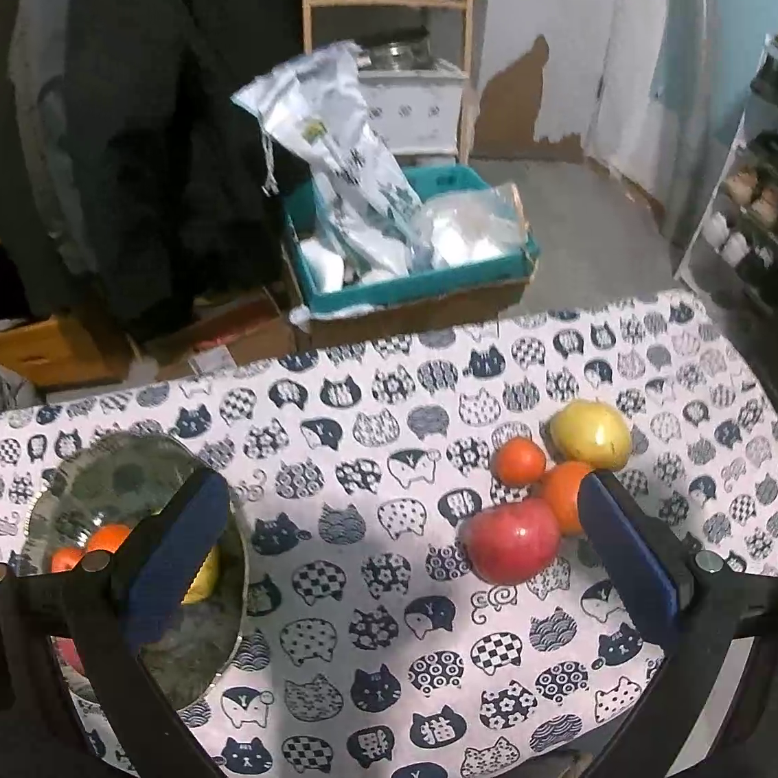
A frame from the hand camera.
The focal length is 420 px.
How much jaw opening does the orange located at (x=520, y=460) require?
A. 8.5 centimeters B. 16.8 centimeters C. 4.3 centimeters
C
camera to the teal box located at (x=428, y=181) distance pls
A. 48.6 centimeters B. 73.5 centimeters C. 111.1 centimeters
B
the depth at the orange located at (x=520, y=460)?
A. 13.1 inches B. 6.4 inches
A
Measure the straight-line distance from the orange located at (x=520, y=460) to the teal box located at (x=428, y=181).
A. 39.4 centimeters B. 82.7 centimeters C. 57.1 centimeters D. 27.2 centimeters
C
